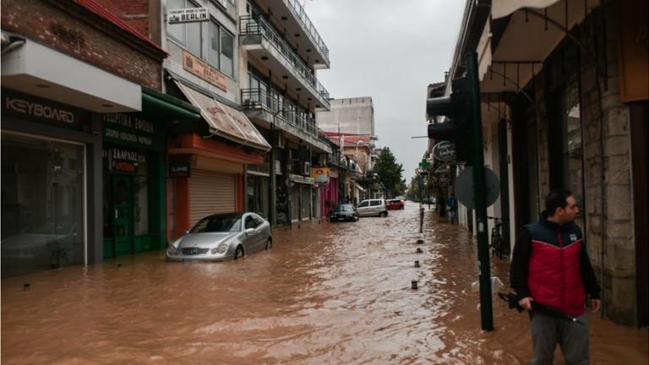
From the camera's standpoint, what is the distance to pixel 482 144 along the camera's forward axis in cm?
586

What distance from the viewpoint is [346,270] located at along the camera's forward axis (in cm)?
1205

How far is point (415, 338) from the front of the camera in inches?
241

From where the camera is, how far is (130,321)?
7.07m

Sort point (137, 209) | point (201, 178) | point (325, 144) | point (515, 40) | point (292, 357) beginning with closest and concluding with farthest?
point (292, 357), point (515, 40), point (137, 209), point (201, 178), point (325, 144)

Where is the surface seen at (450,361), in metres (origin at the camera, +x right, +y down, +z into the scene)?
(1.31, 1.86, 5.24)

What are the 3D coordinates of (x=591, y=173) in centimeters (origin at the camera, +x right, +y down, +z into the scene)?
(338, -11, 639)

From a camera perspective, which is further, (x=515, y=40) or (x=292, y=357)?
(x=515, y=40)

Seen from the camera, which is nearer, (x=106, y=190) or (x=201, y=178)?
(x=106, y=190)

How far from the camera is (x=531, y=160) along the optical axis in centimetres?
1083

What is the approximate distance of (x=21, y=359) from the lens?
17.8 feet

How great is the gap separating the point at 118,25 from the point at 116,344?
9.80 metres

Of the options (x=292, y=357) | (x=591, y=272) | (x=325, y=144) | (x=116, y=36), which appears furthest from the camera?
(x=325, y=144)

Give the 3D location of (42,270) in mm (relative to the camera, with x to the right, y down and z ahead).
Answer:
(-6691, 2096, 11977)

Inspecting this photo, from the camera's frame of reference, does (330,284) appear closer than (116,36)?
Yes

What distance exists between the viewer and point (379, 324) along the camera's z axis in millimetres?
6809

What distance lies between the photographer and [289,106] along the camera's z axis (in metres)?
32.9

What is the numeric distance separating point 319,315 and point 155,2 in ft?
42.7

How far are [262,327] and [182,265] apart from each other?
6.43m

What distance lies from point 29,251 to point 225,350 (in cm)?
828

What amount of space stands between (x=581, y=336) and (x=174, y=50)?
1626 cm

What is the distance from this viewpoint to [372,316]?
7297 millimetres

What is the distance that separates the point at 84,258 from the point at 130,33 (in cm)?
617
